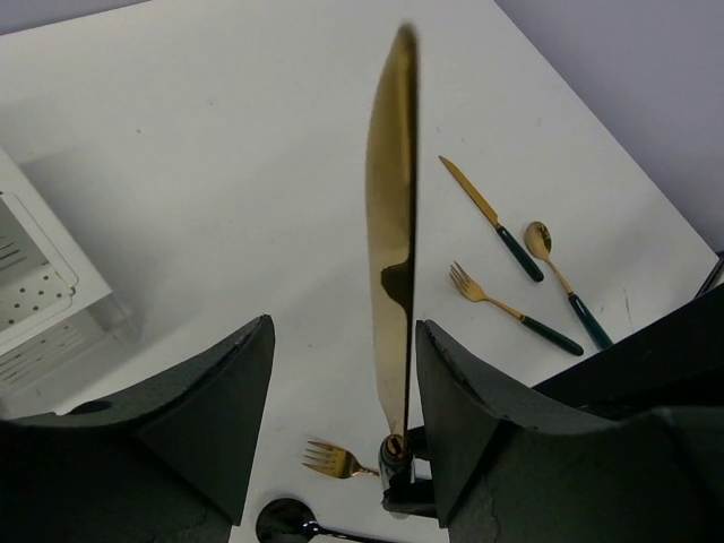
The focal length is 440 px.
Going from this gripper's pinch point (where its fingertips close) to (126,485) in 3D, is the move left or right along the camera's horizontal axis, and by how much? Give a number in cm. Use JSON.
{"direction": "left", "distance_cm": 2.7}

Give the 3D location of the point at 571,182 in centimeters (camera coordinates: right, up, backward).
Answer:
(29.9, 13.0, -62.2)

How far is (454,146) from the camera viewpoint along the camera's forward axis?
568mm

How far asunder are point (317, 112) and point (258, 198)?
139 mm

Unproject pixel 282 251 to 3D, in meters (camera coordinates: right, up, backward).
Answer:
(-0.077, 0.022, -0.439)

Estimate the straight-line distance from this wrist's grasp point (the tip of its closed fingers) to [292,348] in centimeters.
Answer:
27.1

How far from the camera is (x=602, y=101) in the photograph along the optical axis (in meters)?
0.713

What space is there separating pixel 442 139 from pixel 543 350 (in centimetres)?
28.6

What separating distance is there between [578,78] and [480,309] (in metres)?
0.482

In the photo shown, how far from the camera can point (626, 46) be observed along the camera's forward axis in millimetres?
650

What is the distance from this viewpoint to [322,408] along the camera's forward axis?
0.400m

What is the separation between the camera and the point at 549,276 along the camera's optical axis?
546mm

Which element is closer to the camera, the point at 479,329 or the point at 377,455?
the point at 377,455

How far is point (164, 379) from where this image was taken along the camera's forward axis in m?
0.091

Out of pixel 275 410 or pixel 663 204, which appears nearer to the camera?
pixel 275 410

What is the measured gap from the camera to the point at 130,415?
0.067m

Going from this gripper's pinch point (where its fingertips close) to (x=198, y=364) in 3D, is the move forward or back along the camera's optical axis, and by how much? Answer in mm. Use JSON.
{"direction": "back", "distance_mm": 50}

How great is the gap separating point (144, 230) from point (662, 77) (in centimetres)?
72.5

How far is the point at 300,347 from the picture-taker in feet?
1.354

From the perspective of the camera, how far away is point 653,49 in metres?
0.630

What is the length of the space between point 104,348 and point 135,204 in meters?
0.135

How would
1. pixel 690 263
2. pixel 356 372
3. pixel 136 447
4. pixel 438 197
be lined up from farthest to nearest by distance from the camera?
pixel 690 263 > pixel 438 197 > pixel 356 372 > pixel 136 447

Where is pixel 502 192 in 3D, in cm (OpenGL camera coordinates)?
(18.4, 10.5, -56.9)

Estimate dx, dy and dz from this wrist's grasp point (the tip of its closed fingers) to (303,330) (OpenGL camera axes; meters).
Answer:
(-0.047, -0.036, -0.270)

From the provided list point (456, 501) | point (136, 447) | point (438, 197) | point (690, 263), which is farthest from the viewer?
point (690, 263)

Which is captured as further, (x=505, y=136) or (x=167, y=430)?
(x=505, y=136)

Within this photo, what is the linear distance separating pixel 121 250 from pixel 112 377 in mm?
110
